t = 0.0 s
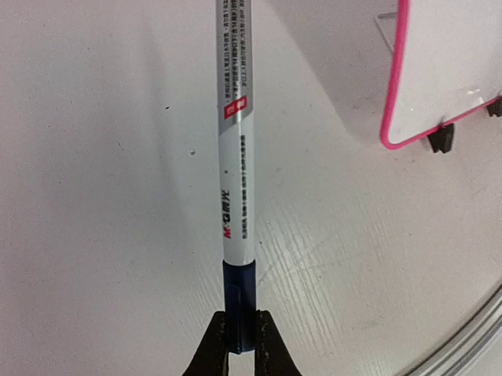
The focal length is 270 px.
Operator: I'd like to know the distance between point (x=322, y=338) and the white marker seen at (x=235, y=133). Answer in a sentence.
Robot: The distance separating point (x=322, y=338) and the white marker seen at (x=235, y=133) is roughly 23.1 cm.
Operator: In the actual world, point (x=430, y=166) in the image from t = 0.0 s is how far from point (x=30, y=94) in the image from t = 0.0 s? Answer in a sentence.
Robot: In the real scene, point (x=430, y=166) in the image from t = 0.0 s and point (x=30, y=94) in the image from t = 0.0 s are separated by 41.6 cm, point to point.
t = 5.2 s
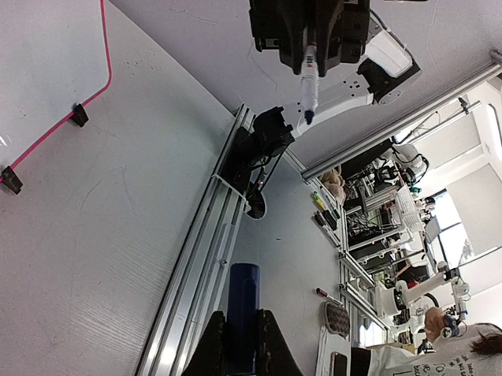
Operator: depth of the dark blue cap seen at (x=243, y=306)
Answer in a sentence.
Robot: The dark blue cap seen at (x=243, y=306) is at a depth of 8.4 cm.
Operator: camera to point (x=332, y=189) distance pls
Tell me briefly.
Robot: Point (x=332, y=189) lies at roughly 150.5 cm from the camera.
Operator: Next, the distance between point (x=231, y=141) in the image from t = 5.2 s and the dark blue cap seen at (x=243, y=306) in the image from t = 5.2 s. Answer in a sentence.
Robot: Between point (x=231, y=141) in the image from t = 5.2 s and the dark blue cap seen at (x=243, y=306) in the image from t = 5.2 s, the distance is 59.8 cm.
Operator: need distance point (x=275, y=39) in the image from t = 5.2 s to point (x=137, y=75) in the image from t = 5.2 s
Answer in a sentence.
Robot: In the real scene, point (x=275, y=39) in the image from t = 5.2 s and point (x=137, y=75) in the image from t = 5.2 s are separated by 42.2 cm, point to point.
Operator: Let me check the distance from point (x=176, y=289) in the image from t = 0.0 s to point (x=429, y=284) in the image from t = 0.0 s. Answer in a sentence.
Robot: The actual distance between point (x=176, y=289) in the image from t = 0.0 s and point (x=429, y=284) in the image from t = 0.0 s is close to 26.6 cm.
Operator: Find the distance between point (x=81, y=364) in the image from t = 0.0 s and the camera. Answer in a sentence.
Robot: By my estimate, point (x=81, y=364) in the image from t = 0.0 s is 18.9 cm from the camera.
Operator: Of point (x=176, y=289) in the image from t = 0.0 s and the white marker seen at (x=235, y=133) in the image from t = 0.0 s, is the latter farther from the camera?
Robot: no
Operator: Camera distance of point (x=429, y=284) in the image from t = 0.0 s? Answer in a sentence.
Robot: The depth of point (x=429, y=284) in the image from t = 0.0 s is 24.4 cm.
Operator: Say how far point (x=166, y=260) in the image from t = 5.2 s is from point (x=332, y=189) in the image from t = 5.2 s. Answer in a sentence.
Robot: The distance separating point (x=166, y=260) in the image from t = 5.2 s and point (x=332, y=189) in the image from t = 5.2 s is roughly 127.4 cm.
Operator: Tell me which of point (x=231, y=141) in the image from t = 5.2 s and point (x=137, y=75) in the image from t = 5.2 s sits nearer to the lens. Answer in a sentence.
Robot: Of the two, point (x=231, y=141) in the image from t = 5.2 s and point (x=137, y=75) in the image from t = 5.2 s, the one nearest the camera is point (x=137, y=75) in the image from t = 5.2 s.
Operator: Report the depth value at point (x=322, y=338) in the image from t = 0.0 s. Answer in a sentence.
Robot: Point (x=322, y=338) in the image from t = 0.0 s is at a depth of 22.3 cm.
